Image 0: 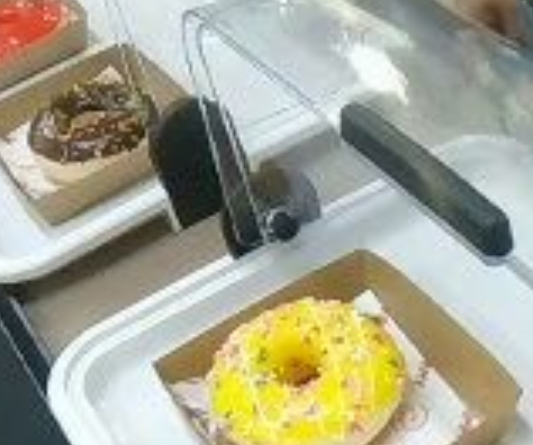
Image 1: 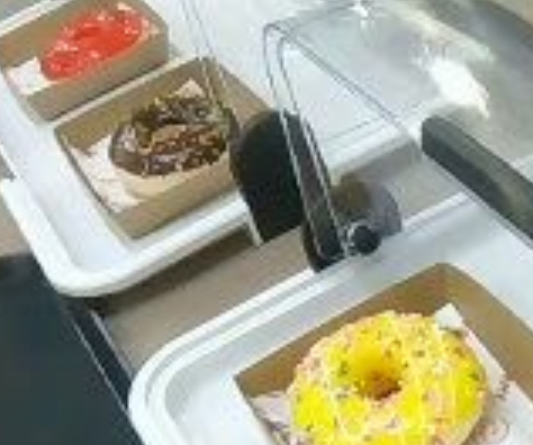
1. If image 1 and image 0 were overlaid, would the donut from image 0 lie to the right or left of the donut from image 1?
left
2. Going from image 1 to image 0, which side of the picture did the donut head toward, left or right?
left
